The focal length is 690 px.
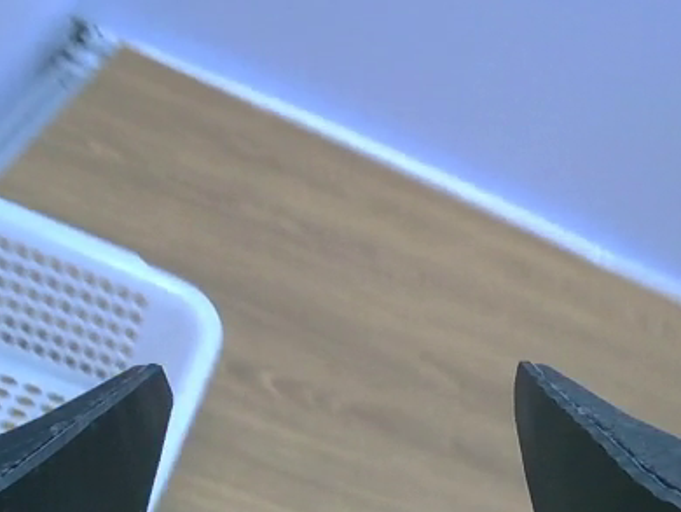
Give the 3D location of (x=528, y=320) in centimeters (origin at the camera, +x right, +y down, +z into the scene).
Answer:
(18.3, 6.3, 65.7)

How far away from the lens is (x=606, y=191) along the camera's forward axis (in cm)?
73.0

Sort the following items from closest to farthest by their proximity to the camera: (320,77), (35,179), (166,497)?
1. (166,497)
2. (35,179)
3. (320,77)

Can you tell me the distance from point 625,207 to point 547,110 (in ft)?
0.48

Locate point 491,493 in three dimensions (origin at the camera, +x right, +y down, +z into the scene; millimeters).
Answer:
(117, 184, 512)

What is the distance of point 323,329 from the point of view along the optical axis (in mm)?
560

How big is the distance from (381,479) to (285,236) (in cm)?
23.2

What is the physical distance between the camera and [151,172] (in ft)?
1.98

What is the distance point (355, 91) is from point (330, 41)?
0.188 ft

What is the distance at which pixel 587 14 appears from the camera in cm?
61.8

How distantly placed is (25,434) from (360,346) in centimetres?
46.5

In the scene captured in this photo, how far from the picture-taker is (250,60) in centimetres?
72.3

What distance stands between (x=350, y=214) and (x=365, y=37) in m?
0.17

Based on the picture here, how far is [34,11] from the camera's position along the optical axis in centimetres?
63.9

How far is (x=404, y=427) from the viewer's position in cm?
52.4

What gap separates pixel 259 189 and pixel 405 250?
0.491 feet

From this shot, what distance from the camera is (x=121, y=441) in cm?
12.5

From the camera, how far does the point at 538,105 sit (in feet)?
2.25

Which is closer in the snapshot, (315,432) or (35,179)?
(315,432)

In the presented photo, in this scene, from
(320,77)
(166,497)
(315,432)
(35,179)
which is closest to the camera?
(166,497)

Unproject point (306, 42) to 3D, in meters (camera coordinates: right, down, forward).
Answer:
(-0.033, -0.211, 0.696)

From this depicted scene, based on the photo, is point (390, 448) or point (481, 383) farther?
point (481, 383)

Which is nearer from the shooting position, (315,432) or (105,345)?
(105,345)
